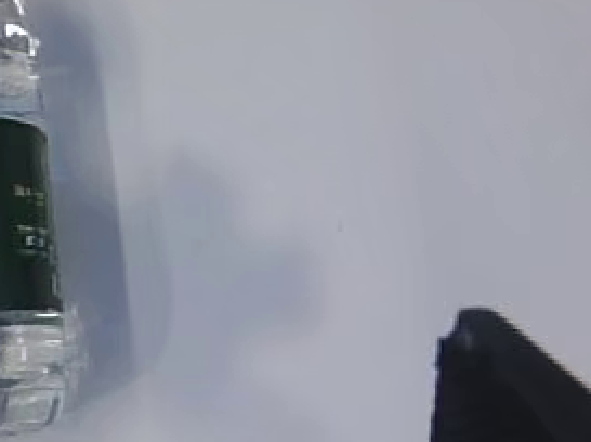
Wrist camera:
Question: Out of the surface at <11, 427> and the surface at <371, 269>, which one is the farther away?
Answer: The surface at <371, 269>

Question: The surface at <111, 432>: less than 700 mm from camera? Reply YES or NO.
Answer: YES

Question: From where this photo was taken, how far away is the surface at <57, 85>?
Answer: About 341 mm

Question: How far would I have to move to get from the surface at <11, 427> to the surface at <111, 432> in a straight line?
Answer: About 47 mm

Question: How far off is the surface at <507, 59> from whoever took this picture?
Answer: About 354 mm

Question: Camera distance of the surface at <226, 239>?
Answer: About 335 mm

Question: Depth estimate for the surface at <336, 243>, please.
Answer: About 337 mm

